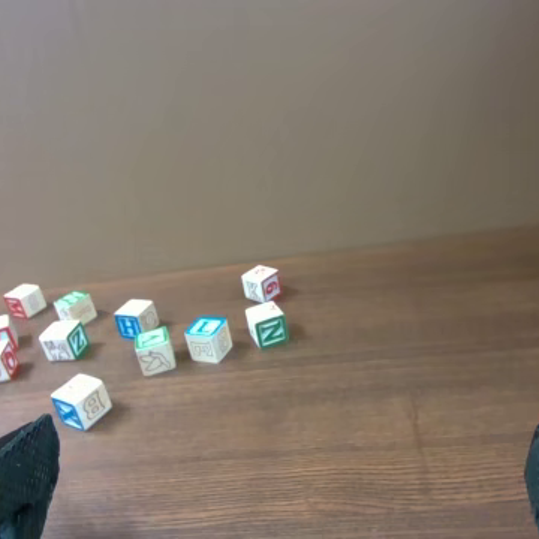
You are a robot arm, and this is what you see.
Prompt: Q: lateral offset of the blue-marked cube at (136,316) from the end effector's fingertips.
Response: left 16.1cm

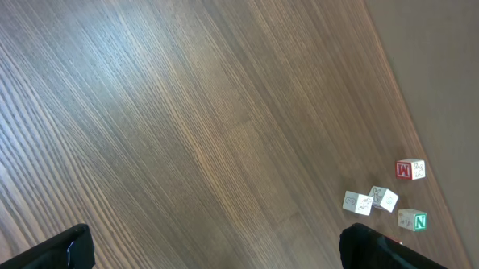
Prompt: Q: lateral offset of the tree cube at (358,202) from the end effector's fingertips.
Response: right 21.4cm

